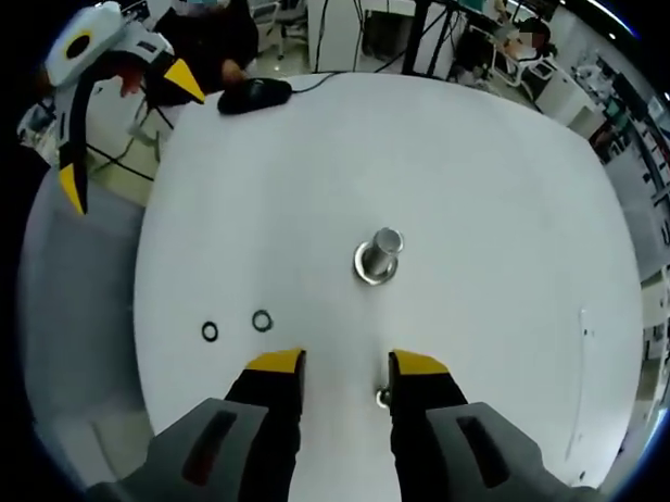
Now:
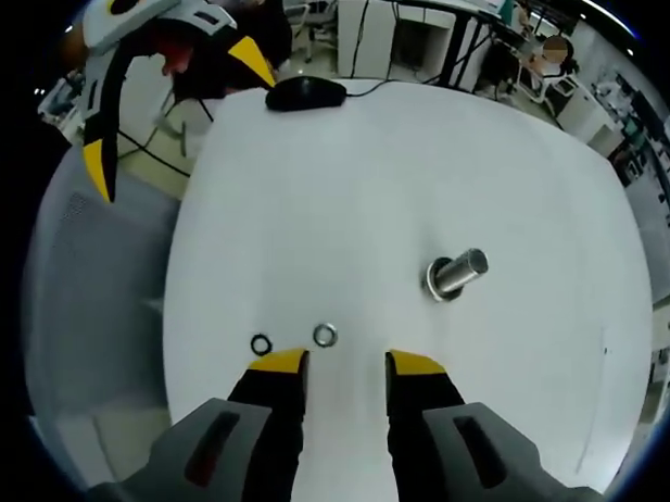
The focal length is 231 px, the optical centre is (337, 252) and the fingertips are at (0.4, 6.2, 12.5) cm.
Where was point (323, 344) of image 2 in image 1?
[260, 328]
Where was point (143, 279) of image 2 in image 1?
[120, 283]
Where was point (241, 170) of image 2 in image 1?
[195, 174]
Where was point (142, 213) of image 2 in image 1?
[113, 222]
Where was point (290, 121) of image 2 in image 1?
[241, 123]
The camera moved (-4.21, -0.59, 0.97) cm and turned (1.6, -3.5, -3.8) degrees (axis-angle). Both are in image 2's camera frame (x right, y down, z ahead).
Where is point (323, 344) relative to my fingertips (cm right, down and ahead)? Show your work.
In image 1: (260, 328)
Lens distortion: too large to triangulate
Depth ≈ 16.8 cm
Right of the camera ≈ -1.1 cm
Down from the camera ≈ 7.1 cm
Offset = (right, down, depth) - fingertips = (-1.1, 7.1, 16.8) - (0.4, 6.2, 12.5) = (-1.5, 0.9, 4.3) cm
Would the fingertips close on that exact spot? no
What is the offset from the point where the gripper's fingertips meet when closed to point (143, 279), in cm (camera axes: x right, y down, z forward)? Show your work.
In image 1: (120, 283)
Lens distortion: too large to triangulate
Depth ≈ 17.6 cm
Right of the camera ≈ -20.2 cm
Down from the camera ≈ 2.8 cm
Offset = (right, down, depth) - fingertips = (-20.2, 2.8, 17.6) - (0.4, 6.2, 12.5) = (-20.6, -3.4, 5.1) cm
Would the fingertips close on that exact spot? no
